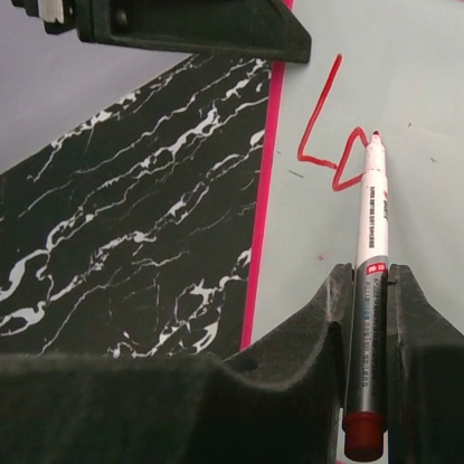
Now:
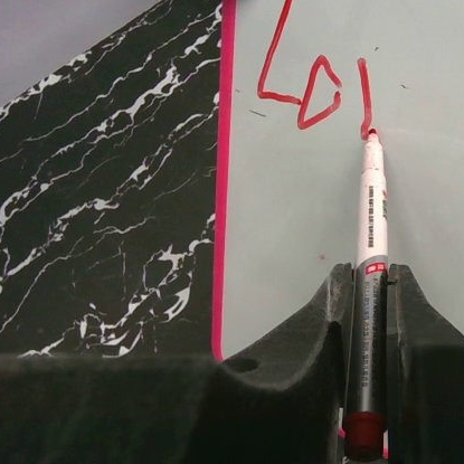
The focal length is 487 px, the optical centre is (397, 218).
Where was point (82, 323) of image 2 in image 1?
[115, 351]
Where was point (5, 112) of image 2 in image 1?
[58, 145]
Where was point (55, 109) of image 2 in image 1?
[103, 144]
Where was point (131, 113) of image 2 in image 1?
[173, 151]
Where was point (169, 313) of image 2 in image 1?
[197, 346]
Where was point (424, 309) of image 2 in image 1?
on the gripper
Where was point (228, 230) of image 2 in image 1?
[261, 277]
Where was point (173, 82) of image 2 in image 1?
[214, 123]
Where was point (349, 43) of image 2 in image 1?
[384, 118]
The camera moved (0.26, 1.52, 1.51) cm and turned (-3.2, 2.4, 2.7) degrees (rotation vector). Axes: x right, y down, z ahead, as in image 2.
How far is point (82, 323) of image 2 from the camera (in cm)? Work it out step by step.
Same point in image 1: (115, 351)
Lens distortion: too large to triangulate
Estimated depth ≈ 34.9 cm
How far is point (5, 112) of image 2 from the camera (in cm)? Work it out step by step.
Same point in image 1: (58, 145)
Lens distortion: too large to triangulate
Estimated depth ≈ 43.9 cm
